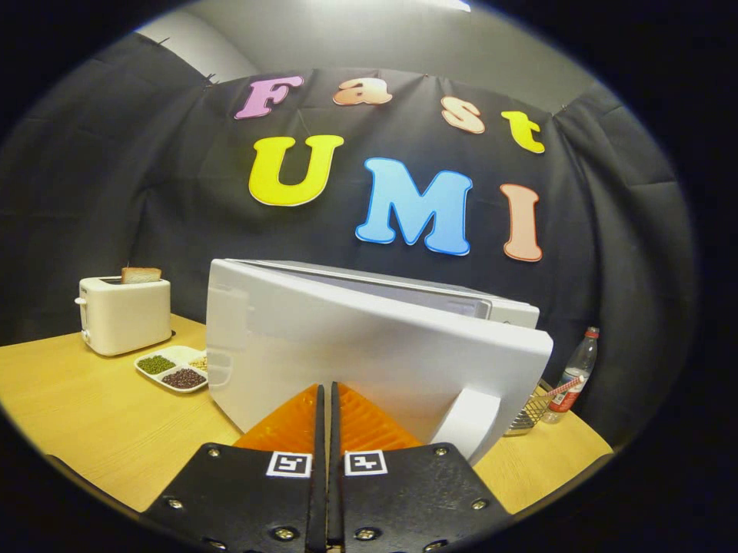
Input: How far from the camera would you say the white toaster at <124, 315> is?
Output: Roughly 0.31 meters from the viewpoint.
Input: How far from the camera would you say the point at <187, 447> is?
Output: Roughly 0.17 meters from the viewpoint.
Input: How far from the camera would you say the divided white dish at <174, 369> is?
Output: Roughly 0.32 meters from the viewpoint.
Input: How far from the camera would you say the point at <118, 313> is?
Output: Roughly 0.29 meters from the viewpoint.
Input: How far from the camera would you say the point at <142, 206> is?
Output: Roughly 0.63 meters from the viewpoint.
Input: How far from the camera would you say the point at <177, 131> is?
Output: Roughly 0.66 meters from the viewpoint.
